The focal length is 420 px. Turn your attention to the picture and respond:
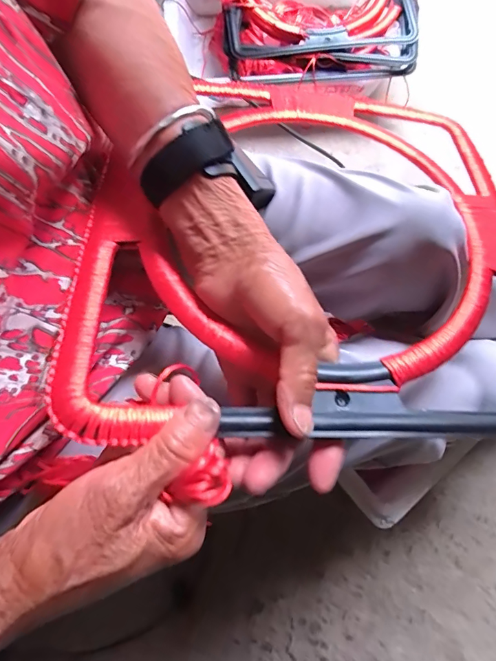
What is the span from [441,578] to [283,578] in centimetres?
22.2

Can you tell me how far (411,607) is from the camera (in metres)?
0.603

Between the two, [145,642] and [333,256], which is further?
[145,642]

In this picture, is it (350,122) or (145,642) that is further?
(145,642)

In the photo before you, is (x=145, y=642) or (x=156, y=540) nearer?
(x=156, y=540)

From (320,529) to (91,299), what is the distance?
512 mm

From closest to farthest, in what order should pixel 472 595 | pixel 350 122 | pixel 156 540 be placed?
pixel 156 540
pixel 350 122
pixel 472 595

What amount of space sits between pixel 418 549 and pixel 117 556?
0.547 m

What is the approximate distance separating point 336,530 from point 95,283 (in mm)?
524

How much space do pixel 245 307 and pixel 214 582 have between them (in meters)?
0.514

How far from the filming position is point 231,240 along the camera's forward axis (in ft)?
0.805

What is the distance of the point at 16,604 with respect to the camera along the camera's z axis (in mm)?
201

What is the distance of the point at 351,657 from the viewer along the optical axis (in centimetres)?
60.4

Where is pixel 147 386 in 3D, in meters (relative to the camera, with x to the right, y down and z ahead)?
(-0.056, 0.030, 0.253)

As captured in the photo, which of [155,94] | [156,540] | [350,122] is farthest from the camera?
[350,122]

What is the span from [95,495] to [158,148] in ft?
0.624

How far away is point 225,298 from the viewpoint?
249 millimetres

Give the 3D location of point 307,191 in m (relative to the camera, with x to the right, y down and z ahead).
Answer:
(0.046, -0.107, 0.306)

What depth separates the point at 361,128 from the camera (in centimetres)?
37.1

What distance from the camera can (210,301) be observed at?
0.259 metres

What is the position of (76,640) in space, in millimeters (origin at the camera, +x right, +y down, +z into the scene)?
(-209, 379, 590)

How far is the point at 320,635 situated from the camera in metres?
0.610

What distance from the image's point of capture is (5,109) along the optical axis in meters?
0.201
